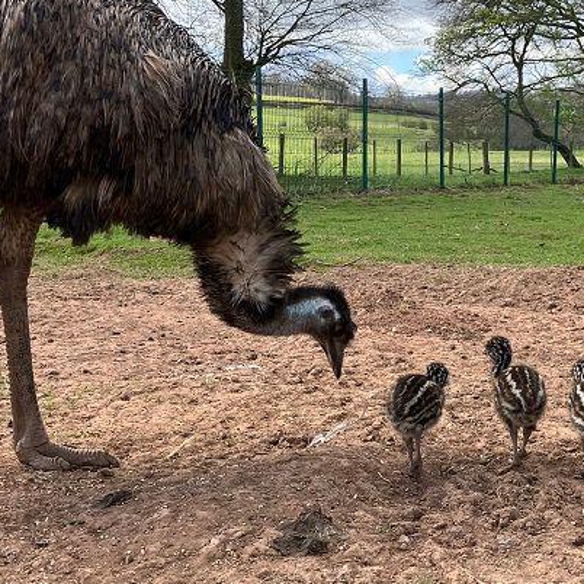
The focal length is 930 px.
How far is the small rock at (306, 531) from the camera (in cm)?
351.2
